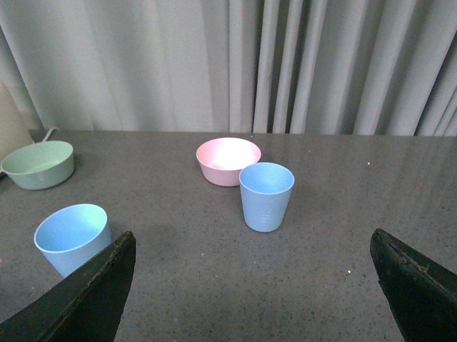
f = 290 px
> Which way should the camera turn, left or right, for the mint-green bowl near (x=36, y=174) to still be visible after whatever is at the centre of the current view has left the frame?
left
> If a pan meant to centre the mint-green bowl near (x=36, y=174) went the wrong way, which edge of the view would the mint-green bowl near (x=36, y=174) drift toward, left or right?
left
